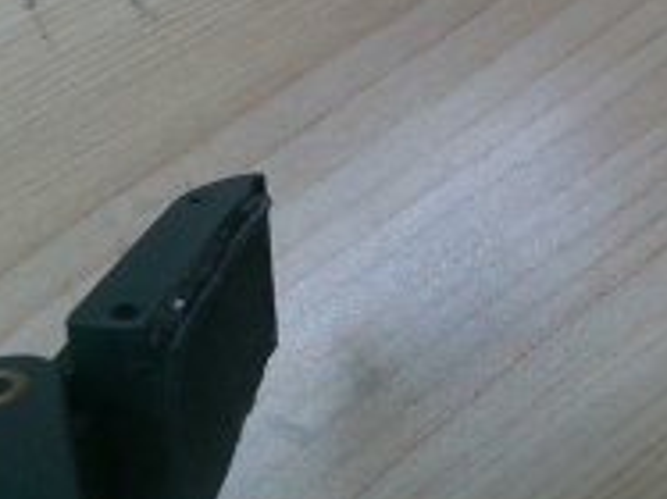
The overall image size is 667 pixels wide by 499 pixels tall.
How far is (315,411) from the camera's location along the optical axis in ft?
0.483

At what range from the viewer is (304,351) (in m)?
0.150

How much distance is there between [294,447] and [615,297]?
0.066m

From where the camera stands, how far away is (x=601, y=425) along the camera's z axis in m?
0.138

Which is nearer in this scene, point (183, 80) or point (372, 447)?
point (372, 447)

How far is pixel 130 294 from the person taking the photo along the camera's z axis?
0.250 feet

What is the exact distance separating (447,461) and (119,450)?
0.080m

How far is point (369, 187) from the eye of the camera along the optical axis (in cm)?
15.7

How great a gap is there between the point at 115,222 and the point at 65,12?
5.3 centimetres

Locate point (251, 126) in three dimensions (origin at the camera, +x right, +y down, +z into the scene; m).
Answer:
(-0.017, -0.026, 0.164)

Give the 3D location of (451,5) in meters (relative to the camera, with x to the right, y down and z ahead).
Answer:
(0.026, -0.054, 0.164)

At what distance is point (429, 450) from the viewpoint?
0.142 meters

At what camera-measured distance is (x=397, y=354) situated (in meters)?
0.147

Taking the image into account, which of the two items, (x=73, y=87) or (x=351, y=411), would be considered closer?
(x=351, y=411)

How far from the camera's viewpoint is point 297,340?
0.496 ft

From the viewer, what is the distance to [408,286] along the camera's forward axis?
0.150 m

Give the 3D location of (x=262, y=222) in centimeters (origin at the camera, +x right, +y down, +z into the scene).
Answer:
(-0.9, -0.3, 9.9)

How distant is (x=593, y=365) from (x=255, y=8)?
10.4 centimetres

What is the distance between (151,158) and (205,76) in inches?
0.83

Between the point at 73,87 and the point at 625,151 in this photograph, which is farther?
the point at 73,87
